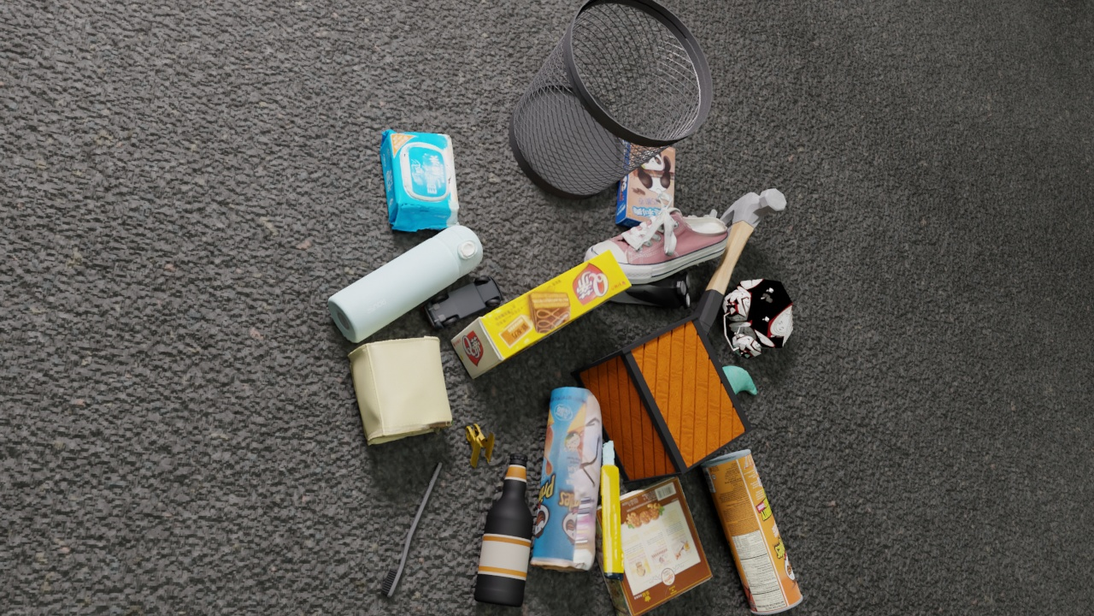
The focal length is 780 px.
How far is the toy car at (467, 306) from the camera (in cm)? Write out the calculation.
Edge pixels: (426, 318), (498, 286)
Actual size across the line of sight ~ 10.5 cm
Size in the image = sqrt((498 - 426)**2 + (318 - 286)**2) = 79 px
Depth = focal length * actual size / size in the image = 780 * 10.5 / 79 = 103.7 cm
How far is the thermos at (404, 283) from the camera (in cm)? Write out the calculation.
Edge pixels: (334, 324), (478, 237)
Actual size across the line of sight ~ 21.3 cm
Size in the image = sqrt((478 - 334)**2 + (324 - 237)**2) = 168 px
Depth = focal length * actual size / size in the image = 780 * 21.3 / 168 = 98.9 cm
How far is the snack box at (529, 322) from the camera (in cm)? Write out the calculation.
Edge pixels: (459, 358), (619, 264)
Actual size across the line of sight ~ 24.8 cm
Size in the image = sqrt((619 - 459)**2 + (358 - 264)**2) = 186 px
Depth = focal length * actual size / size in the image = 780 * 24.8 / 186 = 104.0 cm
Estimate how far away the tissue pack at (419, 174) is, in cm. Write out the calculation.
Edge pixels: (415, 132), (415, 232)
Actual size across the line of sight ~ 13.4 cm
Size in the image = 232 - 132 = 100 px
Depth = focal length * actual size / size in the image = 780 * 13.4 / 100 = 104.5 cm
